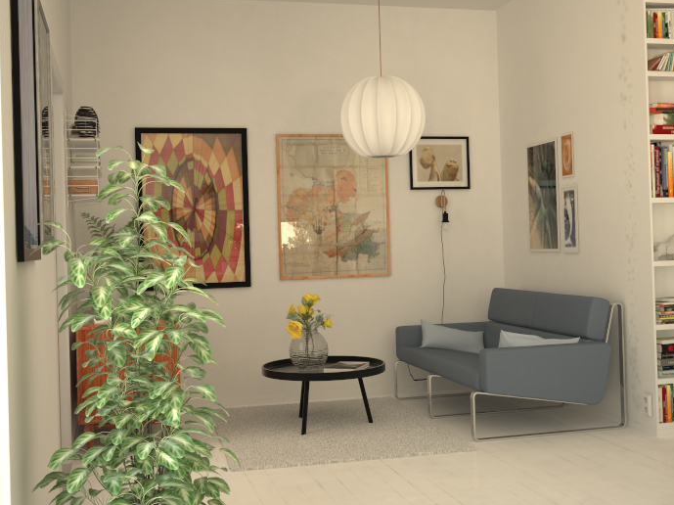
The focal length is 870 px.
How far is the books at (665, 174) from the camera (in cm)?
499.7
